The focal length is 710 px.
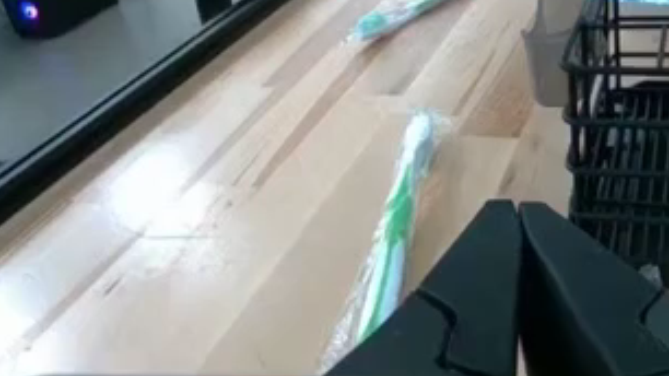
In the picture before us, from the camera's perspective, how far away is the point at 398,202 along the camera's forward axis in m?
0.356

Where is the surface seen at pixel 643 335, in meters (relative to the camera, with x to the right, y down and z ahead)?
(0.029, 0.014, 0.063)

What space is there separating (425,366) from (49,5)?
12.618 ft

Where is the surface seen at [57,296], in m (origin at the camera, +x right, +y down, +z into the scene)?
(-0.131, 0.051, 0.372)

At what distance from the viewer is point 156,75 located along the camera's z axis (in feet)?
1.814

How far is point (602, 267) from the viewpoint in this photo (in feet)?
0.255

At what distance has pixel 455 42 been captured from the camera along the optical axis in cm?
52.3

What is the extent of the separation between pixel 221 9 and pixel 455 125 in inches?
14.03

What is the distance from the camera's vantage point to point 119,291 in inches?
14.30

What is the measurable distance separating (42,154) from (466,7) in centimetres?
33.6

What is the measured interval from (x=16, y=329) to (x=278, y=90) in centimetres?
23.3

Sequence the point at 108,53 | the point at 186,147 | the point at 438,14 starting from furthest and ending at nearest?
the point at 108,53 → the point at 438,14 → the point at 186,147

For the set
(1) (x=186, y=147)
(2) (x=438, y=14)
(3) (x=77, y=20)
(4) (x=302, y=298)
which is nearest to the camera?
(4) (x=302, y=298)

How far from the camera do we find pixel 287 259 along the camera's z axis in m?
0.353

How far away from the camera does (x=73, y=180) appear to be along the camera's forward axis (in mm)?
470

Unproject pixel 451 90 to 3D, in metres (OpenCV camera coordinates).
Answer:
(0.078, -0.064, 0.460)

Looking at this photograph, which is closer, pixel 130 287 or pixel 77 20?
pixel 130 287

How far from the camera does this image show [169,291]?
0.354 m

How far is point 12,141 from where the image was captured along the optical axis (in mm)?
2648

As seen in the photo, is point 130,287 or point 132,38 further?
point 132,38

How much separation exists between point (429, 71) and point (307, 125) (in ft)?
0.323

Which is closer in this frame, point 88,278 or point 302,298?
point 302,298

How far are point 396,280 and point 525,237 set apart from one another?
0.227 metres
